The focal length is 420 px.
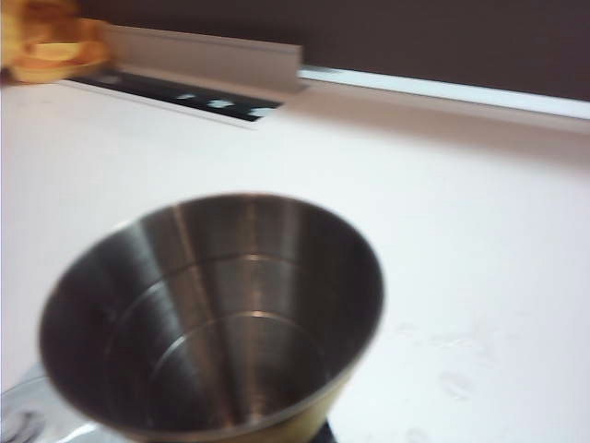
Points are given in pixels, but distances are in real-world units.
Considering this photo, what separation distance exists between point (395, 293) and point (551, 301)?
8.2 centimetres

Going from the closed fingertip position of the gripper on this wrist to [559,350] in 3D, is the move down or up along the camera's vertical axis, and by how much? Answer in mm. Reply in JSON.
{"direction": "down", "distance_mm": 25}

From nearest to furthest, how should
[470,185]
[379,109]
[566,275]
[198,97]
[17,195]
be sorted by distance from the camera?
[566,275] → [470,185] → [17,195] → [379,109] → [198,97]

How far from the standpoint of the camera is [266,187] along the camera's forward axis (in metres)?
0.339

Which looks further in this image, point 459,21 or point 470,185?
point 459,21

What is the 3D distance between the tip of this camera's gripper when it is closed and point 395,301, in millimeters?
152

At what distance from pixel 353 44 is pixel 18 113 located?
1.334 ft

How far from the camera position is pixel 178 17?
57.0cm

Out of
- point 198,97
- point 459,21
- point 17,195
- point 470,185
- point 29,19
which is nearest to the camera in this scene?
point 470,185

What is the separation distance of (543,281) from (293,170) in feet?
0.662

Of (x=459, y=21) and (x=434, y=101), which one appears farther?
(x=434, y=101)

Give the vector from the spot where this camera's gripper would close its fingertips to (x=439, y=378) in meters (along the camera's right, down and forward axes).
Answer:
(0.073, 0.036, 0.099)

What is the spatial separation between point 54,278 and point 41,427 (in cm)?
11.2

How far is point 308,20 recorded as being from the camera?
1.550 ft

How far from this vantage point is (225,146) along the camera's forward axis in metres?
0.404

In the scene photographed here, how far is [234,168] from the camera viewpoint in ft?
1.207

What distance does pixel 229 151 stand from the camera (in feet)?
1.288

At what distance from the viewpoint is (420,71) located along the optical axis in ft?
1.444

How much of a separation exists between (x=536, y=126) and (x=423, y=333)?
0.904ft

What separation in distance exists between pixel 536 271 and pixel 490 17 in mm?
250

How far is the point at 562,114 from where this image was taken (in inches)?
16.07

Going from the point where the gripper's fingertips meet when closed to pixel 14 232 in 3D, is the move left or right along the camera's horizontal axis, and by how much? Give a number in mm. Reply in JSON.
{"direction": "left", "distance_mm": 204}

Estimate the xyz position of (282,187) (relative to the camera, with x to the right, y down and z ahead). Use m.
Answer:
(-0.014, -0.026, 0.337)

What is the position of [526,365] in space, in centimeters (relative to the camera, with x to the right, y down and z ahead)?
(10.6, 6.8, 19.7)

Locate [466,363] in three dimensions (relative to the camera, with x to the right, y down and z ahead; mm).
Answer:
(79, 68, 200)

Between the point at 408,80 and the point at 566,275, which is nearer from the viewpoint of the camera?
the point at 566,275

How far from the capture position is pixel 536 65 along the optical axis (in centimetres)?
38.0
